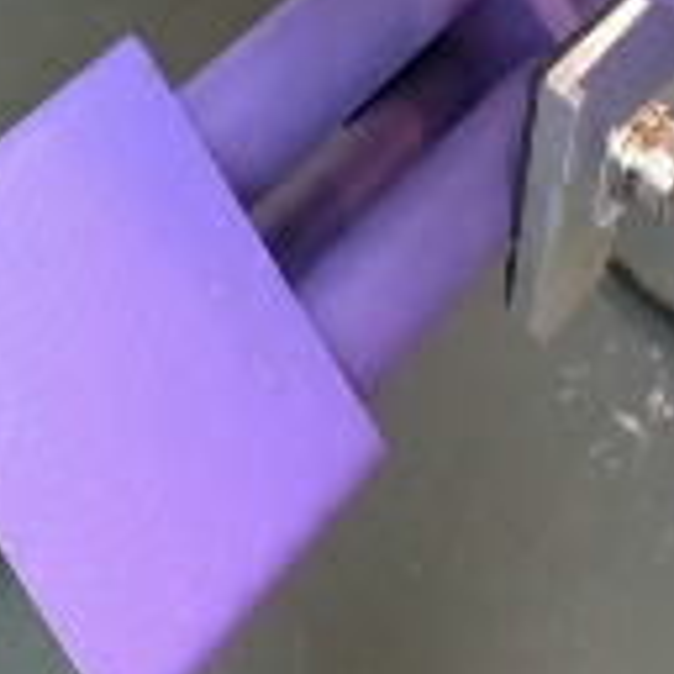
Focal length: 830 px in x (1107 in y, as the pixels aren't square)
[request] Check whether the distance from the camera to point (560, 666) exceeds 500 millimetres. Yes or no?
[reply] no
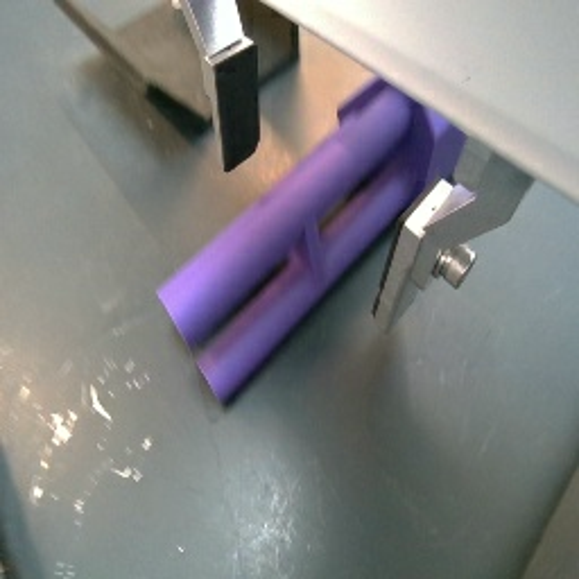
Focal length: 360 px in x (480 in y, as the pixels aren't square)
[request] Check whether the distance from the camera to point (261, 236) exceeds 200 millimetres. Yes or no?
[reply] no
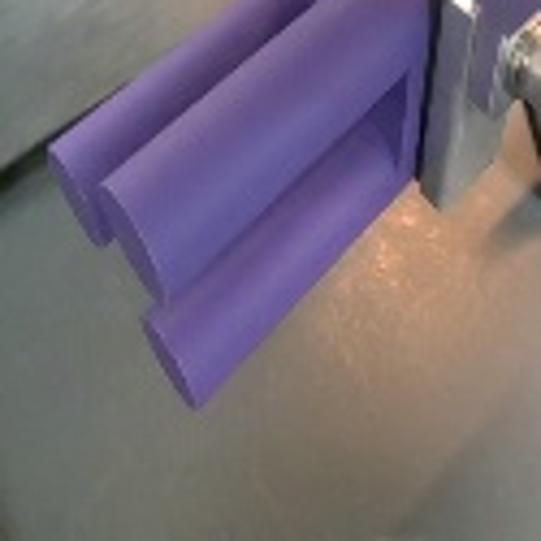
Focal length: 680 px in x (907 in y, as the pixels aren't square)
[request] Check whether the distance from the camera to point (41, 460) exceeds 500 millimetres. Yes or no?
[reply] no
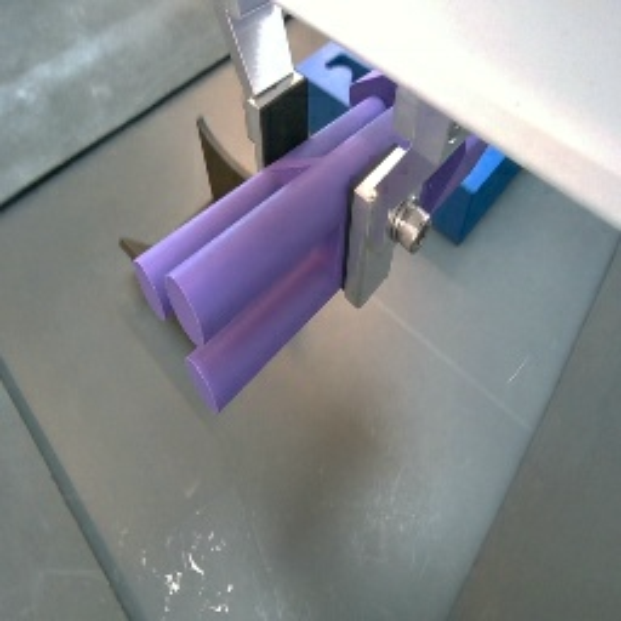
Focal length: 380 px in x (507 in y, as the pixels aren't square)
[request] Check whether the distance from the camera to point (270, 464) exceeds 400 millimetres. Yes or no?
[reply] no
